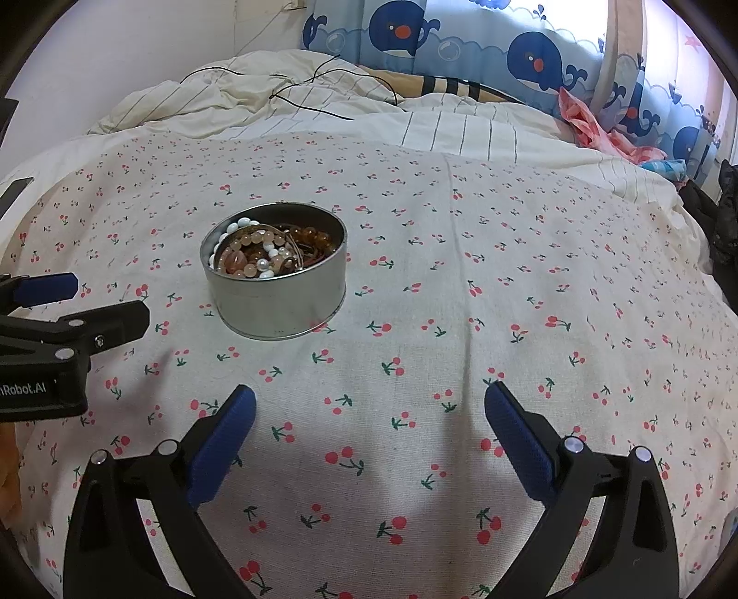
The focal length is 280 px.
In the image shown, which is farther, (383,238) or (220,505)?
(383,238)

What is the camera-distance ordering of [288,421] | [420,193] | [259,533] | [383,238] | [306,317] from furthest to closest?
[420,193]
[383,238]
[306,317]
[288,421]
[259,533]

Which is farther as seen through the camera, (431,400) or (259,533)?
(431,400)

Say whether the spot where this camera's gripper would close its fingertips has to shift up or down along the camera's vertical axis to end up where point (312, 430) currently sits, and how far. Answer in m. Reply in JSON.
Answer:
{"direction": "down", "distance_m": 0.023}

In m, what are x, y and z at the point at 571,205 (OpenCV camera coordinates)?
(0.291, -0.150, 0.315)

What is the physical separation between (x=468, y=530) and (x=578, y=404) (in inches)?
3.58

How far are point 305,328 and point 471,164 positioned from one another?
339 mm

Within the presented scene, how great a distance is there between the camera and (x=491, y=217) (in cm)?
27.4

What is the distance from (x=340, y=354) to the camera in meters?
0.16

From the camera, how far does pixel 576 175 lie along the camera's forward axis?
42.2cm

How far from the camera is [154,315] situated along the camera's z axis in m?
0.16

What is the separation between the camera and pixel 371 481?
0.11 m

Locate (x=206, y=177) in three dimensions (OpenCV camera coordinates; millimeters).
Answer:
(-225, -180, 312)

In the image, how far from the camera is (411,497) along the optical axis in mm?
107

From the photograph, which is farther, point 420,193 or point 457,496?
point 420,193

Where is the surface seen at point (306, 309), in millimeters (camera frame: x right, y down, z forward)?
(-38, 1, 165)

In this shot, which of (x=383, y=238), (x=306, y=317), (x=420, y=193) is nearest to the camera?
(x=306, y=317)

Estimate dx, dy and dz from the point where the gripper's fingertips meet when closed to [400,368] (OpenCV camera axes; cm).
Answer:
(1.5, -0.4, 2.1)

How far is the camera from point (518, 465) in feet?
0.24

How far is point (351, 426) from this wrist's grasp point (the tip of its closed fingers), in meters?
0.02

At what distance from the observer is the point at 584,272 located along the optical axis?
0.20 meters

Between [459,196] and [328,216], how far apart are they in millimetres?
174

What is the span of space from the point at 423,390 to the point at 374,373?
0.03m

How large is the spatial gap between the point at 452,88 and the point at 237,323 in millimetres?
942

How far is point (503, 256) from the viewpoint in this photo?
228 mm

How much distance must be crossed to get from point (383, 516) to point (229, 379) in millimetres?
107

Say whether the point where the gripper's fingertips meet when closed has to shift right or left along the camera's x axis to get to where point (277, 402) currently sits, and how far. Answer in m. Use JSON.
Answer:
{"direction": "left", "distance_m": 0.049}
